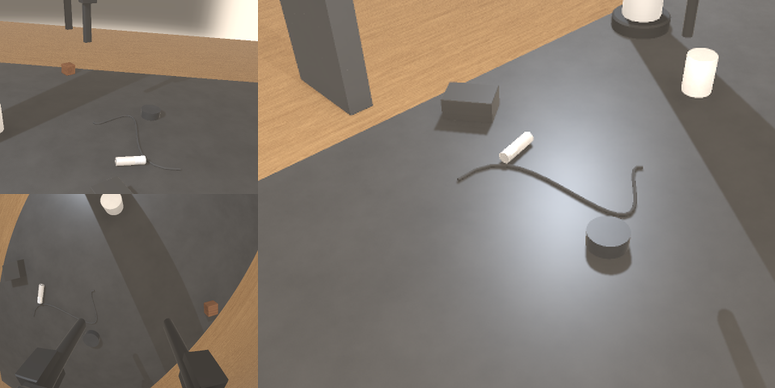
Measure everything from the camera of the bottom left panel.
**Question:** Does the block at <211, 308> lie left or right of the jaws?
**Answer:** Right

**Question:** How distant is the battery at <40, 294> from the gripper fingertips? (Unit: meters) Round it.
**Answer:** 0.27 m

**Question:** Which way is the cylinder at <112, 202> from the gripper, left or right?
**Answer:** Left

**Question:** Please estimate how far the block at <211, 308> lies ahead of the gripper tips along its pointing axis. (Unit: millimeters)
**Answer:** 139 mm

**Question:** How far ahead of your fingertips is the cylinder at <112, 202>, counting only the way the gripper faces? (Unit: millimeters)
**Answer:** 106 mm

